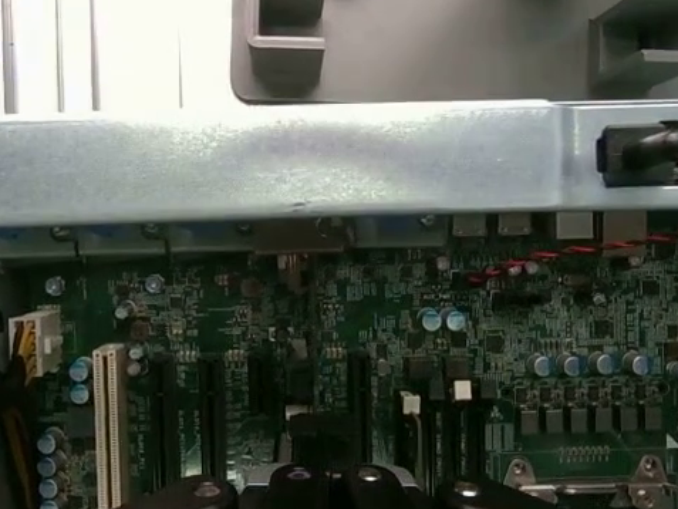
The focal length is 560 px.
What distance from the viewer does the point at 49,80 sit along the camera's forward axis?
234 mm

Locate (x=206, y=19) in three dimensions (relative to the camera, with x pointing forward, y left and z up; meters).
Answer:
(0.243, 0.059, 0.105)

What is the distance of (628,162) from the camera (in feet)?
0.288

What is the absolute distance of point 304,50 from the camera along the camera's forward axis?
210 millimetres

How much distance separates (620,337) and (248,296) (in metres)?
0.158

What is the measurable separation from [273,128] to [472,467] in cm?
20.0

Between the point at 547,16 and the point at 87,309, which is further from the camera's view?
the point at 547,16

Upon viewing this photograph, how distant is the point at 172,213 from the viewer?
8.2cm

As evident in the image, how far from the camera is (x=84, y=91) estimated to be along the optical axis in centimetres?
23.6

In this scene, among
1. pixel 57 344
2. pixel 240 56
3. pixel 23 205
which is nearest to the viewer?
pixel 23 205

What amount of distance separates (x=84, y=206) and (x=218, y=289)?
0.152 metres

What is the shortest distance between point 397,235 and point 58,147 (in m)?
0.073

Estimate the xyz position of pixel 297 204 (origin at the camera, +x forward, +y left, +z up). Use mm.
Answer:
(84, 6, 8)

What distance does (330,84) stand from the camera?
0.811 ft

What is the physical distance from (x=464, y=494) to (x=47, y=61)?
23.7 cm

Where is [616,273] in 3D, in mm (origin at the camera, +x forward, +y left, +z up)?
(246, -117, -8)

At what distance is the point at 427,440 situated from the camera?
23.5 cm

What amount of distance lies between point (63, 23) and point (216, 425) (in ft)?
0.613

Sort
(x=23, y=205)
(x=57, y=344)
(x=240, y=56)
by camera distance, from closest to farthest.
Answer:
(x=23, y=205), (x=57, y=344), (x=240, y=56)

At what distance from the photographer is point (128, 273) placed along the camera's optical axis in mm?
227

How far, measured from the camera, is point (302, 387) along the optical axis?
0.758 feet

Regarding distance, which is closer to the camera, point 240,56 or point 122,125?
point 122,125

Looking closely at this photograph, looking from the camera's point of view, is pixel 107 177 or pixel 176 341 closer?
pixel 107 177
